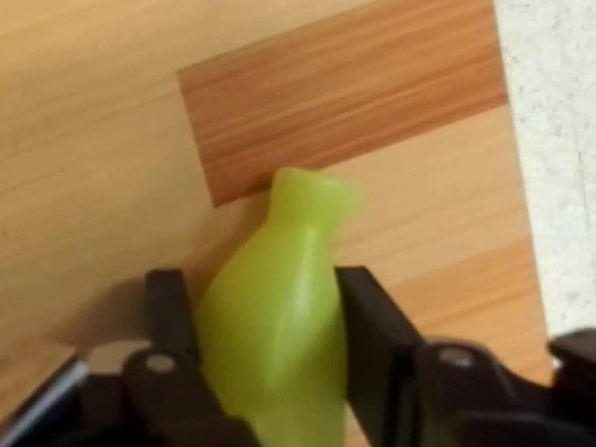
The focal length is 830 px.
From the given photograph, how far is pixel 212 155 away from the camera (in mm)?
173

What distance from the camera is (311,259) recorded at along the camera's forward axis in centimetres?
16.2

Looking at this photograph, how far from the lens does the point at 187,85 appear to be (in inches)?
6.59

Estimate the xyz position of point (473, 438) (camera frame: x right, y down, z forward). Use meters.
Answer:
(0.020, 0.026, 0.104)

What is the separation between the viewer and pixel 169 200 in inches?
6.80

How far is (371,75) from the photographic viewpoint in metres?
0.180

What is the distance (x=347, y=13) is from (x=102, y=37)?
0.050m

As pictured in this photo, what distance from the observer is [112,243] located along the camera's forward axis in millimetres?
171

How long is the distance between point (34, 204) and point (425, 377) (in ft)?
0.277

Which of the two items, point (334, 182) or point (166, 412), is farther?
point (334, 182)

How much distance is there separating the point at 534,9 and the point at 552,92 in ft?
0.256

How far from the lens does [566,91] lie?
2.696ft

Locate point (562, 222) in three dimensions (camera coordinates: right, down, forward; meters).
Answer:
(0.247, -0.001, 0.863)

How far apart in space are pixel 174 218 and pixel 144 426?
0.070m

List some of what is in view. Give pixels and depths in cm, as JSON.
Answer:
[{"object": "banana", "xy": [282, 324], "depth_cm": 15.6}]

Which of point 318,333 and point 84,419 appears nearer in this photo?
point 84,419

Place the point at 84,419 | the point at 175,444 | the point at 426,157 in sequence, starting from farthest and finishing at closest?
1. the point at 426,157
2. the point at 84,419
3. the point at 175,444

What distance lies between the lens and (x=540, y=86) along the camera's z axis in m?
0.812
